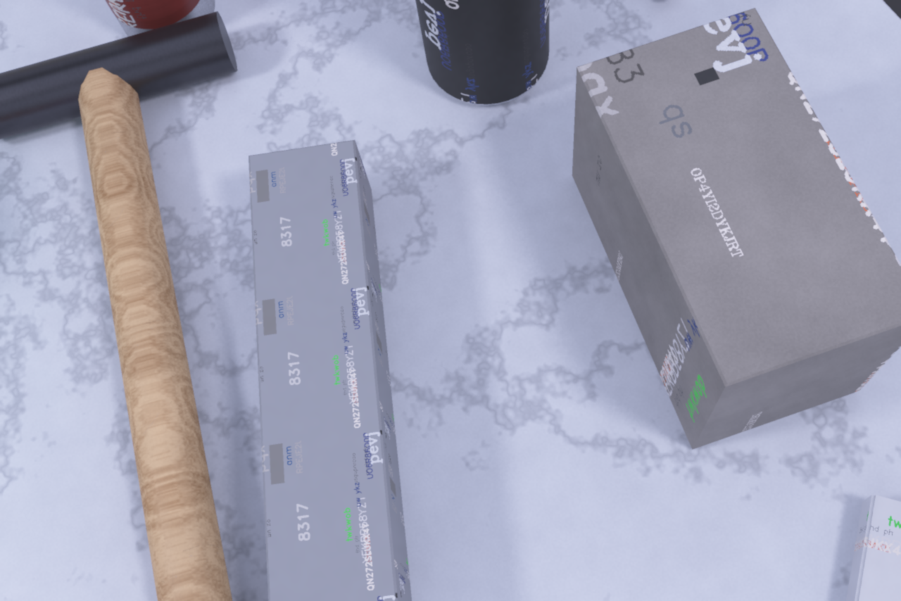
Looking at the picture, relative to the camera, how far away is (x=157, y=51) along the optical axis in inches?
17.01

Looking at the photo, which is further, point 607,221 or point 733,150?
point 607,221

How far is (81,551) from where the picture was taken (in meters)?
0.379

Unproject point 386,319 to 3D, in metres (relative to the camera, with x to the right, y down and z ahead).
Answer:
(-0.025, 0.007, 0.404)

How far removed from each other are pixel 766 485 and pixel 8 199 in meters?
0.331

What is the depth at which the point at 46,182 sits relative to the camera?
0.442 meters

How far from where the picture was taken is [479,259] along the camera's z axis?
1.345 ft

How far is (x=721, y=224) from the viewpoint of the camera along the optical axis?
0.322m

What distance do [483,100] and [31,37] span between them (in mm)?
216

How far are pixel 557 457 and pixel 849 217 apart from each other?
0.133m

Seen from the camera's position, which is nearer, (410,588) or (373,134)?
(410,588)

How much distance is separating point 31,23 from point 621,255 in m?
0.298

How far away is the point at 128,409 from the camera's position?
0.378m

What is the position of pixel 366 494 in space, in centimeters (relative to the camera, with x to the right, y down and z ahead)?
(-2.8, 6.4, 33.6)

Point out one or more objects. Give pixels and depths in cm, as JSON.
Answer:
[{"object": "box", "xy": [733, 228], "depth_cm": 32.1}]

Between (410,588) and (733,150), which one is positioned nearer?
(733,150)

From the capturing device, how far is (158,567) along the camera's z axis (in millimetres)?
351

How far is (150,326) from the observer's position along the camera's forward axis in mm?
384
